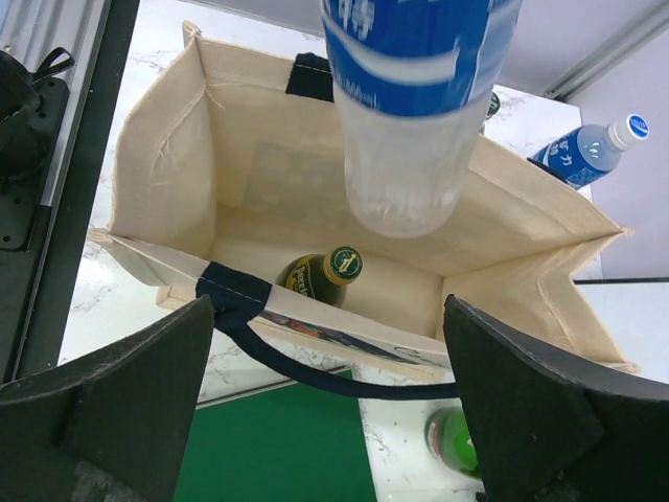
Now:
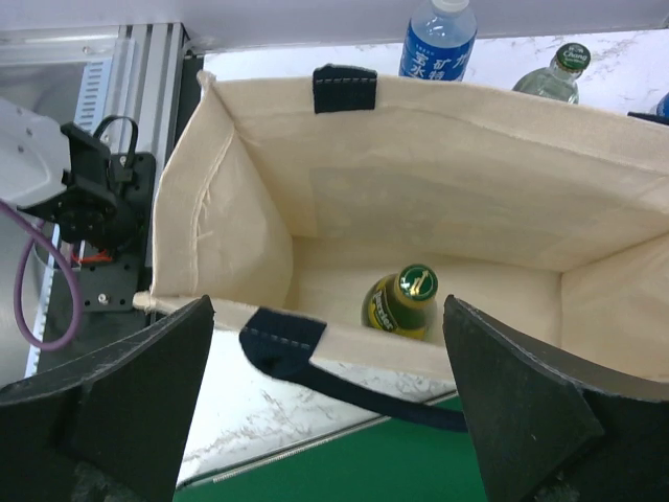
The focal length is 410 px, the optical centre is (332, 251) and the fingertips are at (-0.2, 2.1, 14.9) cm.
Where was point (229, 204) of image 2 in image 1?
[183, 158]
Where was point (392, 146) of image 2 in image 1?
[340, 139]
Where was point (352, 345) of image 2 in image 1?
[296, 306]
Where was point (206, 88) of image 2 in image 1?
[191, 40]
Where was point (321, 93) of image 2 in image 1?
[297, 77]
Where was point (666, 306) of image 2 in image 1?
[523, 309]
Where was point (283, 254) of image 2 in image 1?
[211, 218]
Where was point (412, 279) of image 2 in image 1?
[341, 259]
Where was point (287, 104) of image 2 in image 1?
[263, 77]
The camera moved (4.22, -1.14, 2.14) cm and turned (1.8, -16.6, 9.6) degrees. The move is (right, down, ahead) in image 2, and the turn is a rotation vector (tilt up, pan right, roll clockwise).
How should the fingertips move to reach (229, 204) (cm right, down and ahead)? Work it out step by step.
In image 1: (183, 158)
Lens distortion: small
Corrected for the turn = (183, 158) rotated by (-1.8, 16.6, -9.6) degrees = (297, 192)
Shift in x = 297 - 229 = 68 px
Pixels from centre = 297 - 332 = -35 px
Depth = (focal length * move right - pixels from centre * move ahead) / shift = (410 * 4.22 - (-35) * 2.14) / 68 = (1730.2 - (-74.9)) / 68 = 1805.1 / 68 = 26.5 cm
Right of the camera = (x - centre x) * depth / focal length = (229 - 332) * 26.5 / 410 = -6.7 cm
Down from the camera = (y - centre y) * depth / focal length = (204 - 251) * 26.5 / 410 = -3.0 cm
From the fingertips = (right, down, depth) - fingertips = (-6.7, -3.0, 26.5) - (-0.2, 2.1, 14.9) = (-6.5, -5.1, 11.6) cm
Between the fingers? no
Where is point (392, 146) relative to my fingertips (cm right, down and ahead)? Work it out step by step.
In image 1: (340, 139)
Lens distortion: small
Corrected for the turn = (340, 139) rotated by (-1.8, 16.6, -9.6) degrees = (443, 138)
Shift in x = 443 - 392 = 51 px
Pixels from centre = 443 - 332 = 111 px
Depth = (focal length * move right - pixels from centre * move ahead) / shift = (410 * 4.22 - 111 * 2.14) / 51 = (1730.2 - 237.54) / 51 = 1492.66 / 51 = 29.3 cm
Right of the camera = (x - centre x) * depth / focal length = (392 - 332) * 29.3 / 410 = 4.3 cm
Down from the camera = (y - centre y) * depth / focal length = (146 - 251) * 29.3 / 410 = -7.5 cm
From the fingertips = (right, down, depth) - fingertips = (4.3, -7.5, 29.3) - (-0.2, 2.1, 14.9) = (4.5, -9.6, 14.4) cm
Between the fingers? no
